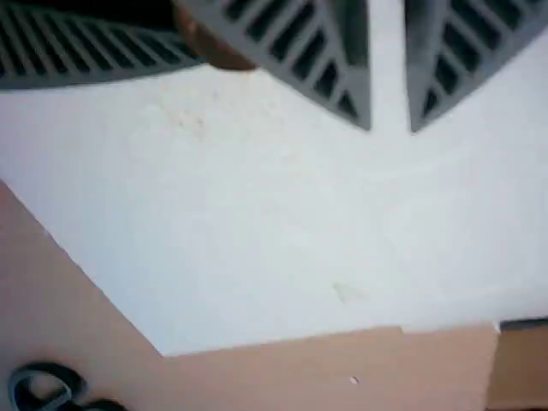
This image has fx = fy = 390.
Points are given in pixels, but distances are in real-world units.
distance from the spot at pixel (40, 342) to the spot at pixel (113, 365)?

around 0.04 meters

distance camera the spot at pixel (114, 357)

around 0.21 meters

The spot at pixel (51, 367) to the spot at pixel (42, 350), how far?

around 0.01 meters

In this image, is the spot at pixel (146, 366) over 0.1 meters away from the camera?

yep

